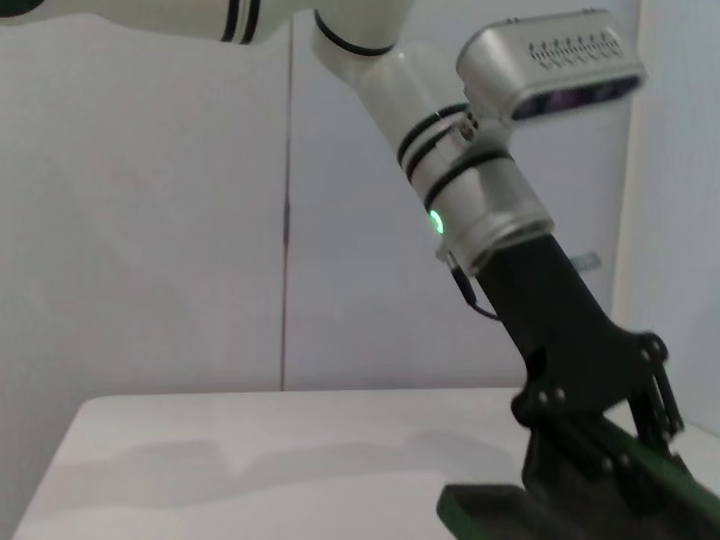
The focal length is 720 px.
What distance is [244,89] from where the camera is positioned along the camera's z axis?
686 millimetres

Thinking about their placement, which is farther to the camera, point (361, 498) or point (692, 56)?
point (692, 56)

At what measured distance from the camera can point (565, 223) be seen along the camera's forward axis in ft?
2.593

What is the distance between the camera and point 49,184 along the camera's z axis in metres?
0.658

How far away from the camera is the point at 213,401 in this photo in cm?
69.2

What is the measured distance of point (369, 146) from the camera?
2.376 feet

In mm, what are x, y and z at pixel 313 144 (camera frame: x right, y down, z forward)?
(-46, -124, 710)

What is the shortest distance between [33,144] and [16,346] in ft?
0.609

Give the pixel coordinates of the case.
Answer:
[549,513]

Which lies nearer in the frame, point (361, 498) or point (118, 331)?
point (361, 498)

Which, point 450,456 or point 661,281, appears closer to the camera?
point 450,456

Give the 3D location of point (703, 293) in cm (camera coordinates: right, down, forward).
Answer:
(32.5, 2.2, 68.5)

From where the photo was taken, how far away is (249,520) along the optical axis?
18.54 inches

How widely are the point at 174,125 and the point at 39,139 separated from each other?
0.116 m

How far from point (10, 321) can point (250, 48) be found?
1.102 ft

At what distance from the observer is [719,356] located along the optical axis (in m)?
0.666

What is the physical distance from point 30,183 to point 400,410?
15.74 inches

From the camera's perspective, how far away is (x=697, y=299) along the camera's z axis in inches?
27.26
